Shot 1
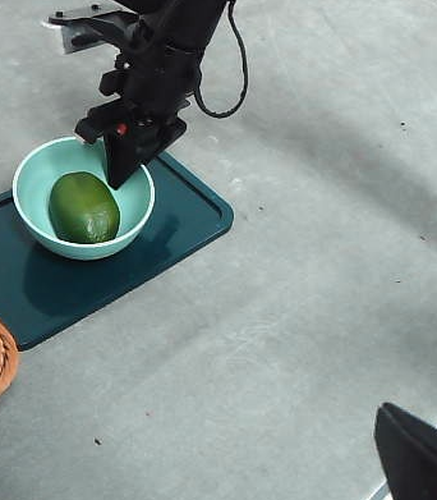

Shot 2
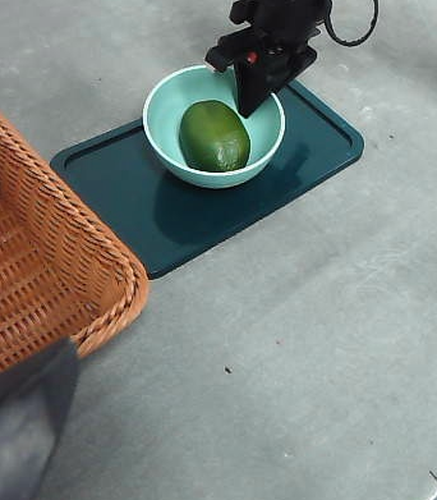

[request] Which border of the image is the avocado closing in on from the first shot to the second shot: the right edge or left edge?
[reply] right edge
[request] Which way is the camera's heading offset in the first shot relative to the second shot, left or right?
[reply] right
